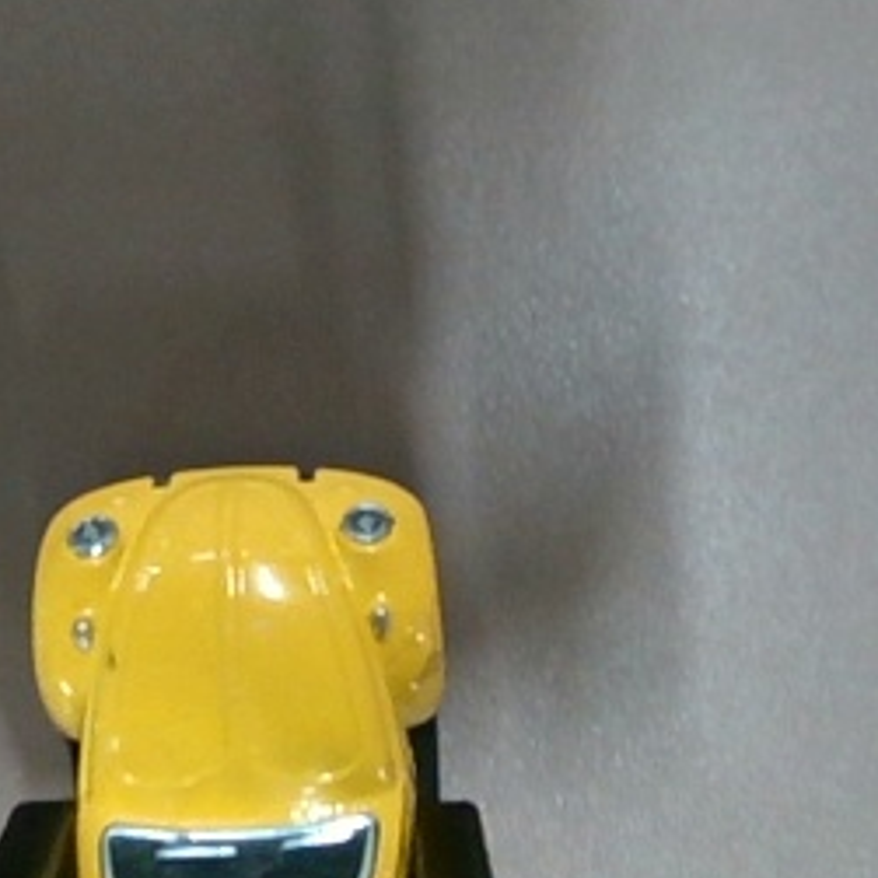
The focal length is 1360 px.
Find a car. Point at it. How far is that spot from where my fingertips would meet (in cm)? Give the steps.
Where the fingertips would meet: pixel (248, 865), depth ≈ 16.4 cm
Car: pixel (239, 655), depth ≈ 13.9 cm
Forward = object depth − fingertip depth = 13.9 − 16.4 = -2.5 cm
Right of the fingertips ≈ 0.1 cm
Down from the fingertips ≈ -3.1 cm
Straight-line distance = √(forward² + right² + down²) = √((-2.5)² + 0.1² + (-3.1)²) = 4.0 cm
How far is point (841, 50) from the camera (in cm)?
15.7
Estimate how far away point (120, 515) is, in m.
0.151
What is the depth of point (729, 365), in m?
0.164
